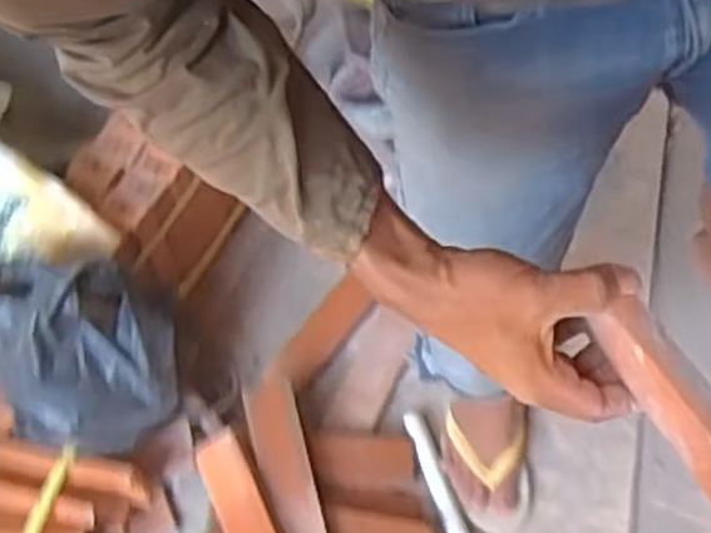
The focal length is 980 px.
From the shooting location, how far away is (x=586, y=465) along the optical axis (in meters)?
1.194

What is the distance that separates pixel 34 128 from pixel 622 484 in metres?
0.897

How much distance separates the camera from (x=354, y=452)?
4.091ft

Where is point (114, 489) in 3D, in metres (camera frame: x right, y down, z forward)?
(-0.278, 0.258, 1.148)

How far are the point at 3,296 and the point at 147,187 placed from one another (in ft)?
0.724

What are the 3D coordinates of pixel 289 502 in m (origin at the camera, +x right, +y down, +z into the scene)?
(-0.078, 0.279, 1.165)

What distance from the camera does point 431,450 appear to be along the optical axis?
1252 mm

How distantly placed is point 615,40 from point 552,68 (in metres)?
0.042

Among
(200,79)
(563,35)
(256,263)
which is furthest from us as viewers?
(256,263)

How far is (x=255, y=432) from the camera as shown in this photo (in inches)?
47.71

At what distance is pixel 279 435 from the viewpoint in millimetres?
1205

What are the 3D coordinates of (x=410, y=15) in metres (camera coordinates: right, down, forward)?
(0.036, -0.164, 0.636)

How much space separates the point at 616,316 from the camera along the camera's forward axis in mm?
495

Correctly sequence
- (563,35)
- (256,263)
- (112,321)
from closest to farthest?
(563,35)
(112,321)
(256,263)

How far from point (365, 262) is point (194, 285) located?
0.854 meters

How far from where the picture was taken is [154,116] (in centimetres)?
50.1

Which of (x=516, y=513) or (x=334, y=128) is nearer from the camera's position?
(x=334, y=128)

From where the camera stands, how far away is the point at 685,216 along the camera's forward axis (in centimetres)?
138.4

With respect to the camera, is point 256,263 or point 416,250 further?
point 256,263

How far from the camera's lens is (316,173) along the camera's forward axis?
0.513 meters

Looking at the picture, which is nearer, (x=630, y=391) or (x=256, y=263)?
(x=630, y=391)

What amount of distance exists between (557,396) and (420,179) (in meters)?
0.244

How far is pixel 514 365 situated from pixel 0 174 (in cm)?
82.6
